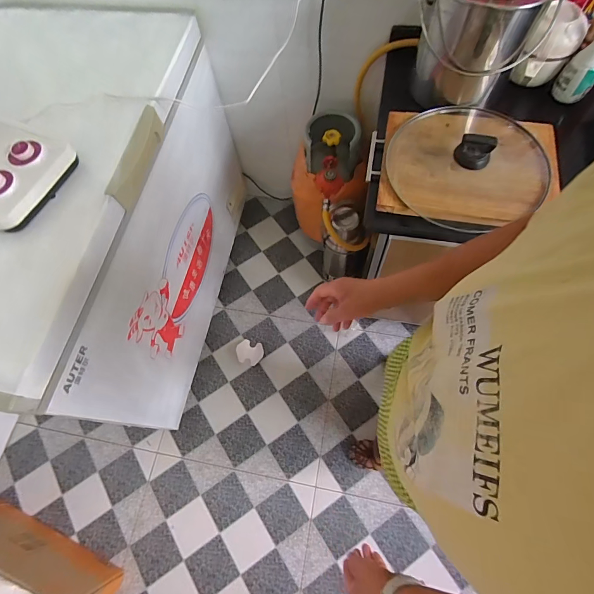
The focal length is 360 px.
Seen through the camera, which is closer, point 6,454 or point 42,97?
point 42,97

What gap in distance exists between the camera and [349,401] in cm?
136.5

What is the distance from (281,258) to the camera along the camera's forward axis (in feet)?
5.324

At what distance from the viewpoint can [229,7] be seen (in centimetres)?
99.3

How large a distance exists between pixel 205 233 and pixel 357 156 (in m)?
0.593

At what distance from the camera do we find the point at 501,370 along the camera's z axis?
257 millimetres

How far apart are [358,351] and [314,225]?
530 mm

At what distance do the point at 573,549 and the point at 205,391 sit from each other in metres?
1.334

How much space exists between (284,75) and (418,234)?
2.393 ft

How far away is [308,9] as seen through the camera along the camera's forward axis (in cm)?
93.4

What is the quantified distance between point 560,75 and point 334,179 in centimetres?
59.3

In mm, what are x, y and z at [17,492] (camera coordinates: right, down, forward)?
(-997, 699, 1272)

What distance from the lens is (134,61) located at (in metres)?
1.031

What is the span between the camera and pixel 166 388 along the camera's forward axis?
114.6 cm

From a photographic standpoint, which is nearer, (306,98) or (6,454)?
(306,98)

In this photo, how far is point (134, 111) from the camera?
2.846ft

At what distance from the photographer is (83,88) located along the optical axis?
1.017 meters

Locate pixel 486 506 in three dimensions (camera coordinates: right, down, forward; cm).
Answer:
(12.8, 14.2, 24.2)

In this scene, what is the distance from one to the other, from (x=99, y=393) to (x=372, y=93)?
1.145m

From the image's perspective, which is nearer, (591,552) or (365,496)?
(591,552)

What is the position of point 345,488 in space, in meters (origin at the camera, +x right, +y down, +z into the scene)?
(0.170, 0.672, 1.252)

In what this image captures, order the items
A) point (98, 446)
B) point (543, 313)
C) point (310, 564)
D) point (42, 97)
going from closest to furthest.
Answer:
point (543, 313) < point (42, 97) < point (310, 564) < point (98, 446)

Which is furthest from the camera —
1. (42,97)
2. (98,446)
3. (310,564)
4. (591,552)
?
(98,446)
